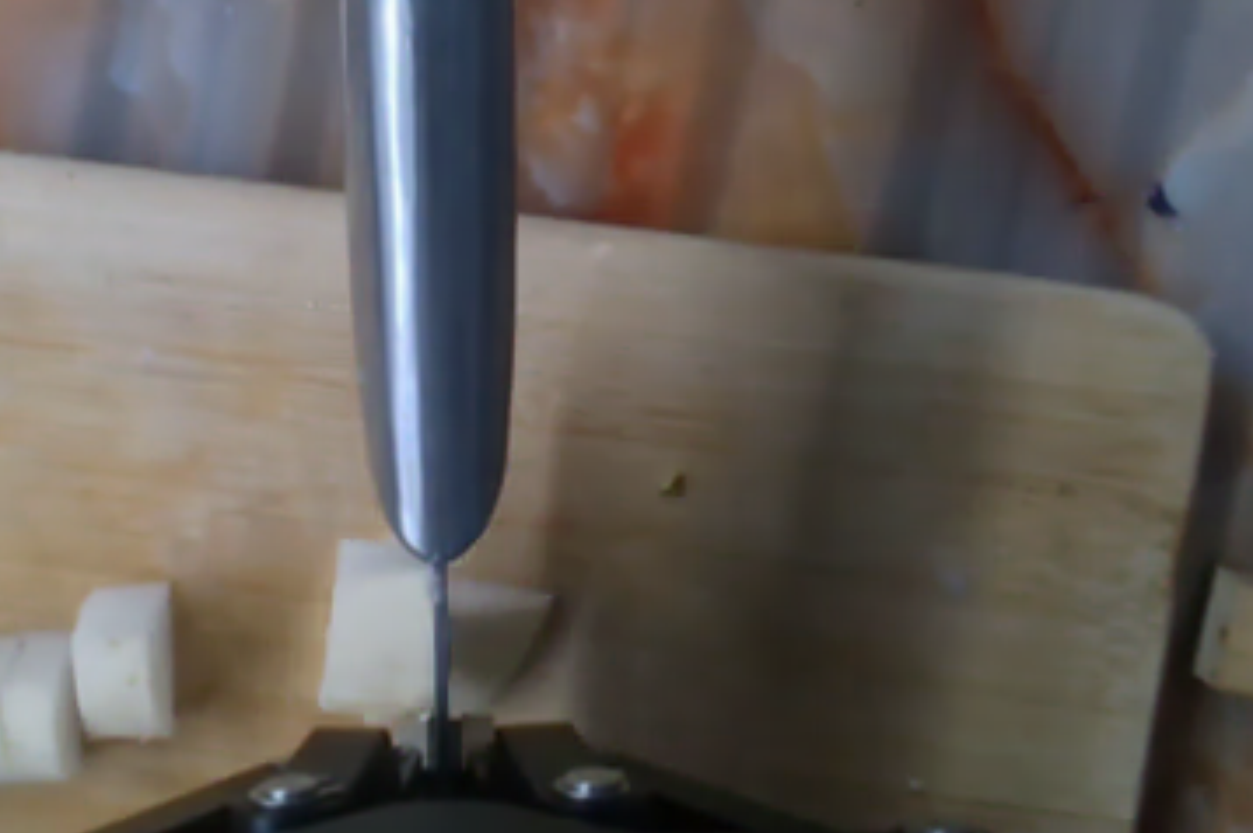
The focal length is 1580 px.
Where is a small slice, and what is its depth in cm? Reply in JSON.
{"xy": [124, 628], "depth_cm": 28.4}
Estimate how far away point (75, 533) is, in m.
0.304
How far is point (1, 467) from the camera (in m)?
0.304
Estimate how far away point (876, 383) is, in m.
0.291
